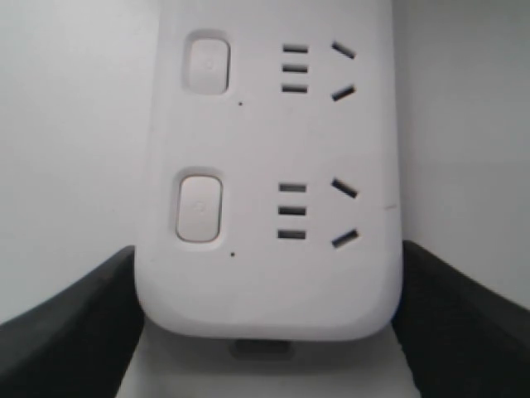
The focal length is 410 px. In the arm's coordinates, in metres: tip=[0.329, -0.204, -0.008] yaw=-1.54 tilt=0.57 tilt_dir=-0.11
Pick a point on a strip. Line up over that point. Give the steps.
Strip: pixel (273, 165)
Spot straight below the gripper: (269, 289)
Offset right in the picture ~ -0.001 m
Offset up in the picture ~ 0.032 m
Picture right, in the arm's axes = (cos(yaw), sin(yaw)) = (cos(-1.54), sin(-1.54)) = (0.031, -1.000)
Picture up, in the arm's axes = (-sin(yaw), cos(yaw)) = (1.000, 0.031)
Move = offset right * picture right + offset up * picture up = -0.001 * (0.031, -1.000) + 0.032 * (1.000, 0.031) = (0.032, 0.002) m
New position = tip + move = (0.329, -0.204) + (0.032, 0.002) = (0.361, -0.202) m
Length of the move = sqrt(0.032**2 + 0.002**2) = 0.032 m
Lined up already (within 0.02 m)? 0.032 >= 0.02, so no
